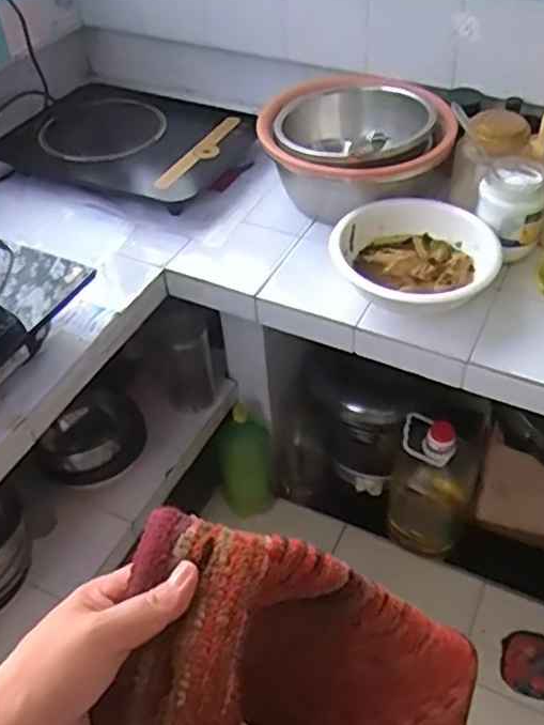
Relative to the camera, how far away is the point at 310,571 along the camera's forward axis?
414 mm

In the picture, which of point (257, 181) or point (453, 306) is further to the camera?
point (257, 181)

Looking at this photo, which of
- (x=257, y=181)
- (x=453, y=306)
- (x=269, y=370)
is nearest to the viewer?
(x=453, y=306)

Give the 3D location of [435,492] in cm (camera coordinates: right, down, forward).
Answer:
(30.6, 24.2, 130.4)

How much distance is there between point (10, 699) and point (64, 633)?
34 mm

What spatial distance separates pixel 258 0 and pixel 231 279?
1.622 feet

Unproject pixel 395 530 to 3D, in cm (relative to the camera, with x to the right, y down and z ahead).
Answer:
(25.7, 34.7, 144.7)

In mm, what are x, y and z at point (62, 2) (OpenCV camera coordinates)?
(-375, -644, 1230)

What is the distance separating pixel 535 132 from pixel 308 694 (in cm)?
86.0

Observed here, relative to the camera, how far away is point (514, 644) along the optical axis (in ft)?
4.33

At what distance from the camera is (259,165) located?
1.19 m

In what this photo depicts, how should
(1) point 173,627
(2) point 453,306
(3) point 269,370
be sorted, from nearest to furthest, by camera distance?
(1) point 173,627 < (2) point 453,306 < (3) point 269,370

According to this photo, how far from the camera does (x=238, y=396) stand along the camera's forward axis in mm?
1343

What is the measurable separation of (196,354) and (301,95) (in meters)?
0.47

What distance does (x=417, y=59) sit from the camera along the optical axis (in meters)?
1.08

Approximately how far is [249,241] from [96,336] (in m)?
0.31

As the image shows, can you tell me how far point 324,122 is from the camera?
3.523 feet

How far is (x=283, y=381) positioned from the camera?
135.5 cm

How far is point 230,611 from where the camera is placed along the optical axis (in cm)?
35.9

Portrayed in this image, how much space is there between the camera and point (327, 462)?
4.769ft

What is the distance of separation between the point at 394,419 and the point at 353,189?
0.53 metres

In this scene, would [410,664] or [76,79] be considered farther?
[76,79]

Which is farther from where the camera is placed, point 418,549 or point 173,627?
point 418,549
